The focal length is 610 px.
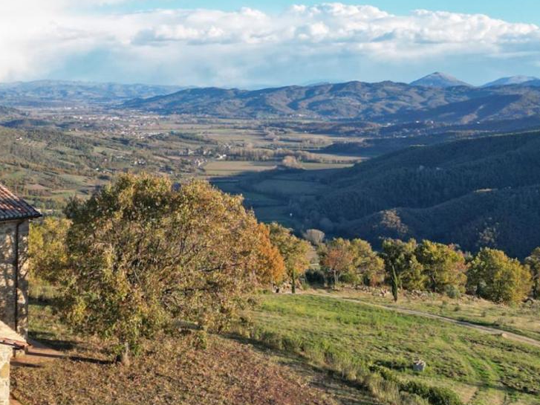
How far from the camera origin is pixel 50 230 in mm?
33788

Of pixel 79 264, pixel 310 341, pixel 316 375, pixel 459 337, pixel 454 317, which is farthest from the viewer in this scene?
pixel 454 317

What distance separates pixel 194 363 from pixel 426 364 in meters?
10.8

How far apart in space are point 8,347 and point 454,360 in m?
20.7

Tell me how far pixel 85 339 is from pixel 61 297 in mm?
4885

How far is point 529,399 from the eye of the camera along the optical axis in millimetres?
25823

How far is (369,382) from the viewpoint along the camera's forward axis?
23.1m

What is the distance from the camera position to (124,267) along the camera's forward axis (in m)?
19.6

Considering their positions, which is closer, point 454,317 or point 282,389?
point 282,389

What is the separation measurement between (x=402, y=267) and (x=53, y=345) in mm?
41819

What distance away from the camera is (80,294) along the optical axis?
62.6ft

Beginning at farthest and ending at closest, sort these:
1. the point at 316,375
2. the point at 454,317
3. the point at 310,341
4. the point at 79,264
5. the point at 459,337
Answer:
the point at 454,317 > the point at 459,337 > the point at 310,341 > the point at 316,375 > the point at 79,264

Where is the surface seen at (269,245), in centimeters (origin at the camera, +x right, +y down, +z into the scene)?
(-30, 300, 4386)

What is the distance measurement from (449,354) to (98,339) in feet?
57.1

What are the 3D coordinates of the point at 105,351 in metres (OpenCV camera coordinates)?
(-6.34, 5.69, 22.98)

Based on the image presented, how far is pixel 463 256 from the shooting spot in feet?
227

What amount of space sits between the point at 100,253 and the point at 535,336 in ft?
91.0

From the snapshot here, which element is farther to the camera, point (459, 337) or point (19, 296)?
point (459, 337)

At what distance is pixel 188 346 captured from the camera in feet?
79.3

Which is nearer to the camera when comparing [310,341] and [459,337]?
[310,341]

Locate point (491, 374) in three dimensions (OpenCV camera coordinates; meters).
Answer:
(8.99, 7.13, 28.45)

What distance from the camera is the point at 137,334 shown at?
19.5 metres

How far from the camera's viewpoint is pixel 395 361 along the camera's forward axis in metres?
27.6
